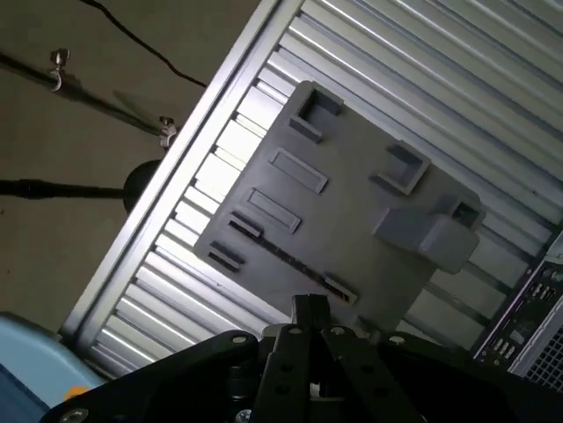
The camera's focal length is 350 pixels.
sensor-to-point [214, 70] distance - 1117 millimetres
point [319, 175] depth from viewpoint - 333 millimetres
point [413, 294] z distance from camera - 353 millimetres
